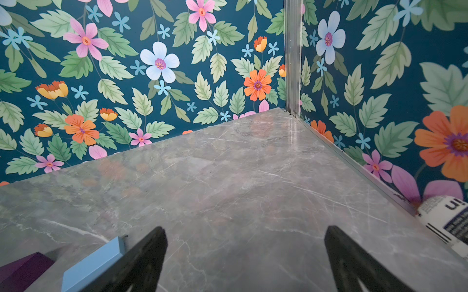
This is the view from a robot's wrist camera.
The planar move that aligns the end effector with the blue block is 19.5 centimeters left and 13.5 centimeters down.
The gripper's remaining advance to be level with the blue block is 4.9 centimeters.
